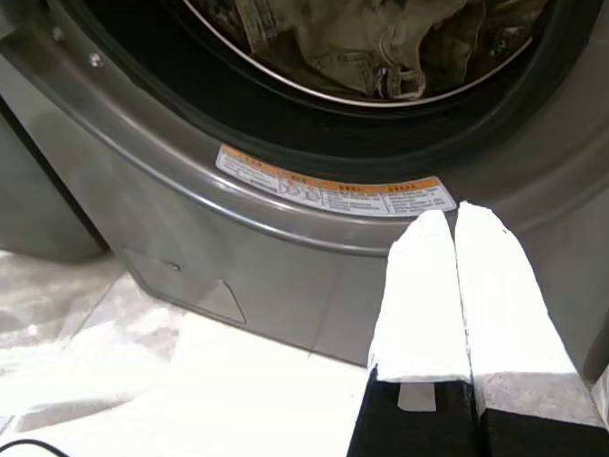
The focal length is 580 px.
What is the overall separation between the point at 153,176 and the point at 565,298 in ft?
1.354

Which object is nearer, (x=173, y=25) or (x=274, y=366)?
(x=173, y=25)

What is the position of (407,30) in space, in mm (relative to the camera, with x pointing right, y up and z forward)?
(98, 186, 550)

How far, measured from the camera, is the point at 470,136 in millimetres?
446

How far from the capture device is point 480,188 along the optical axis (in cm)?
48.1

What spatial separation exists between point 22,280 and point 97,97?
1.608 ft

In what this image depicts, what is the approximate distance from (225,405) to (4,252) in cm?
46.9

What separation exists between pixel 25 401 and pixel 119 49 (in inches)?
21.11

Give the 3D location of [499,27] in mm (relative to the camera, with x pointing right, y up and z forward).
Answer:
(184, 190, 535)

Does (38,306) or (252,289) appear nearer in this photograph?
(252,289)

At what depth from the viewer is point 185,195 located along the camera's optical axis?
2.012ft

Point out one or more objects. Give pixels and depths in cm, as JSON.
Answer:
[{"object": "dark grey front-loading washing machine", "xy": [328, 285], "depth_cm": 64.5}]

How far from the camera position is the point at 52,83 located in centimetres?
58.2

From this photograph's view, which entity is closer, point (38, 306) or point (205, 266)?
point (205, 266)

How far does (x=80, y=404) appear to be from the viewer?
0.832 meters

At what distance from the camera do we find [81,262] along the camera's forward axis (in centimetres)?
97.2

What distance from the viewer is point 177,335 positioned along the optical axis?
2.856 feet

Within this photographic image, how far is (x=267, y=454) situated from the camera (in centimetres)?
75.0
